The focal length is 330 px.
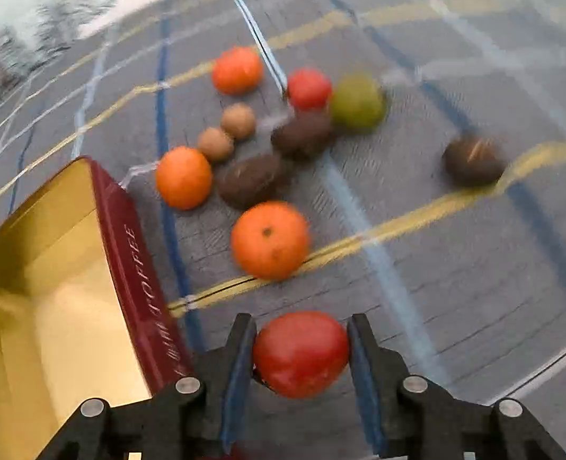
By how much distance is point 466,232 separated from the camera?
156 millimetres

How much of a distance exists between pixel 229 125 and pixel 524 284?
0.200m

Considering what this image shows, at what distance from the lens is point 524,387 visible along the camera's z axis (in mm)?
112

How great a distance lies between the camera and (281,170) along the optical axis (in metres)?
0.168

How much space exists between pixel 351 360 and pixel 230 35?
332mm

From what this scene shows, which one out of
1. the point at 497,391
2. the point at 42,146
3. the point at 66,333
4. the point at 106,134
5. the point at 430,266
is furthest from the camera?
the point at 42,146

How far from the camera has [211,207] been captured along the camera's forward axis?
0.649 feet

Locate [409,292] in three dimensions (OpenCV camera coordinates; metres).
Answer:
(0.062, 0.031, 0.150)

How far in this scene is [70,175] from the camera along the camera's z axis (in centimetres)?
18.0

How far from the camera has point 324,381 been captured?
9.6 cm

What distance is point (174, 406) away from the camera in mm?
66

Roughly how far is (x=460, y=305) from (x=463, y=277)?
1.5 centimetres

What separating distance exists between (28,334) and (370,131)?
29.3cm

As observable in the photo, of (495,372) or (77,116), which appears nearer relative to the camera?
(495,372)

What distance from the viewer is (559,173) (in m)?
0.159

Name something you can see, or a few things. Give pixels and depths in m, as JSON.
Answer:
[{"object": "red tomato", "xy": [302, 353], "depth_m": 0.096}, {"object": "green fruit", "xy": [357, 102], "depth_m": 0.177}]

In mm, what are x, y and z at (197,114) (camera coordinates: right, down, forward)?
(-69, -93, 244)

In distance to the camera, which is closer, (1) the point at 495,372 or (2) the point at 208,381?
(2) the point at 208,381
